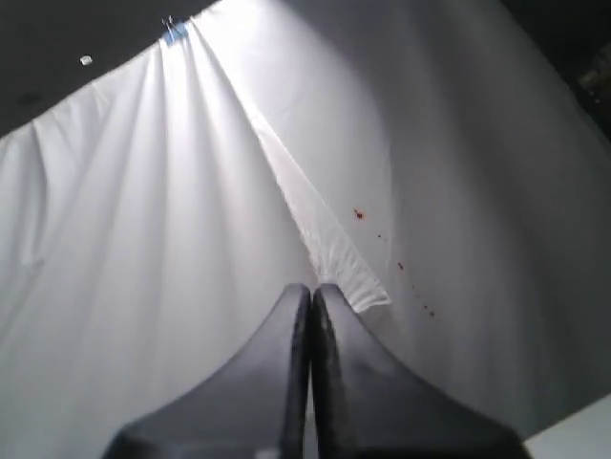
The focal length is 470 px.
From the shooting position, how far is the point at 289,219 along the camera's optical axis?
1.00m

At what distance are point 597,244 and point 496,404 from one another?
1.221ft

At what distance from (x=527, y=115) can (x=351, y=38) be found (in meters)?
0.44

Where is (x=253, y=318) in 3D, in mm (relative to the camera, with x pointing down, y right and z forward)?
(218, -101, 934)

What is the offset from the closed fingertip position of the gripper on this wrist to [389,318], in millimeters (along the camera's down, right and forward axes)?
(196, 175, 865)

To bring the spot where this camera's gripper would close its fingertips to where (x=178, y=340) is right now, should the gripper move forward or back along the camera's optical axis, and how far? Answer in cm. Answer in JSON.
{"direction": "forward", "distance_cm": 80.0}

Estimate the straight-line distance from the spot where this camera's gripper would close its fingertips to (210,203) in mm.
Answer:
889

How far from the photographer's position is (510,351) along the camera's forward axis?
951 mm

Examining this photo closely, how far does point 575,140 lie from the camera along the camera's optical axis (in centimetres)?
96.0

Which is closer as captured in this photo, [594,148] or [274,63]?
[594,148]

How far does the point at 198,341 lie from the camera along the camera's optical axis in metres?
0.92

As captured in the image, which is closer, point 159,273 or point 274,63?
point 159,273

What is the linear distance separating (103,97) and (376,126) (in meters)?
0.69

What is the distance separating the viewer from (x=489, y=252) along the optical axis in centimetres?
98.3

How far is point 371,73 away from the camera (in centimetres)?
114.0

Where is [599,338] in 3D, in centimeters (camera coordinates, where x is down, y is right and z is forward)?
(25.4, 57.9, 93.5)

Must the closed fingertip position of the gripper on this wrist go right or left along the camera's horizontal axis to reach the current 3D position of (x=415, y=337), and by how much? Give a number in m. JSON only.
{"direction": "right", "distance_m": 0.227}

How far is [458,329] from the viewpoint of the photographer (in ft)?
3.17

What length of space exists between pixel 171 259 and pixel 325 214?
13.20 inches

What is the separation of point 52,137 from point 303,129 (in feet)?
2.02

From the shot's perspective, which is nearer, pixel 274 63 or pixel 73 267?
pixel 73 267

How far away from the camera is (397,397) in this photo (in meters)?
0.07

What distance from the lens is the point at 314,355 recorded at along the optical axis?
0.10 m

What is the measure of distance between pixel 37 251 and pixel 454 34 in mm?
1040

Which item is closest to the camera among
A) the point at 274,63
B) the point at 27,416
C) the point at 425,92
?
the point at 27,416

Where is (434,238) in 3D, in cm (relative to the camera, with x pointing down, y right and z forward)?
(6.4, 28.0, 101.2)

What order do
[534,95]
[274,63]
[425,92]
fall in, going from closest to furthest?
1. [534,95]
2. [425,92]
3. [274,63]
